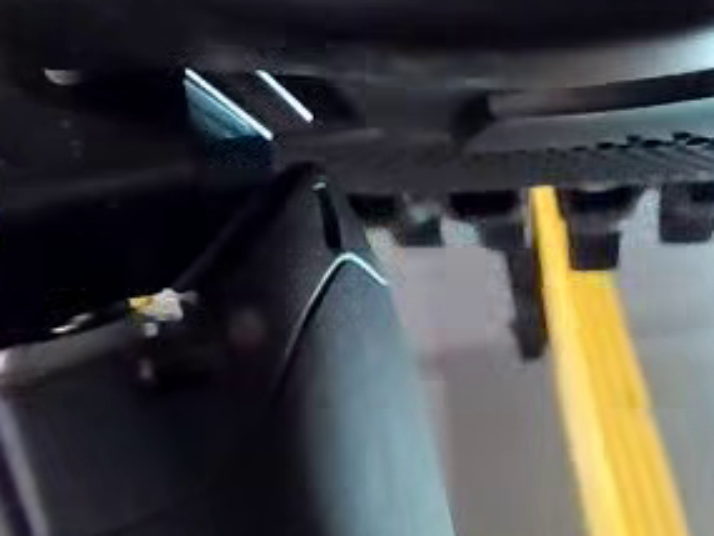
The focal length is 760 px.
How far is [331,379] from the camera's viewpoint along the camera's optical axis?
71mm

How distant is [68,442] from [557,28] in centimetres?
4.5

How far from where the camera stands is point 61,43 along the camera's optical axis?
2.57 inches

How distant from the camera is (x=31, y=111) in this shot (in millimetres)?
73

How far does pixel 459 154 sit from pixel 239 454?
0.04 m

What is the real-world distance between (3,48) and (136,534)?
0.04 meters

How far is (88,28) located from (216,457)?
0.113ft

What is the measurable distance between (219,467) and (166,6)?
0.112ft

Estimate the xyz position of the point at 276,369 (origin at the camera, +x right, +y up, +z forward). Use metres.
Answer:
(-0.006, -0.008, 0.062)

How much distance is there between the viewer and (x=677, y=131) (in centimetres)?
7.5

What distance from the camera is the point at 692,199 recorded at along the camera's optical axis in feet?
0.34

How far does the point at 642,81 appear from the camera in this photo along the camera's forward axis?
2.56 inches

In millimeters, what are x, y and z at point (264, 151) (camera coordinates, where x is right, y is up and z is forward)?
(-9, 11, 76)

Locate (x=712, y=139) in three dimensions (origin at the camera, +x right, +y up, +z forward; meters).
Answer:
(0.038, 0.014, 0.078)

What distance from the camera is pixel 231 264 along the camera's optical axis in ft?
0.21

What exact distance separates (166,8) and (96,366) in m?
0.03

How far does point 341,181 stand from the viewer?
0.321 ft

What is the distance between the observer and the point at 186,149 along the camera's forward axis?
0.07 metres
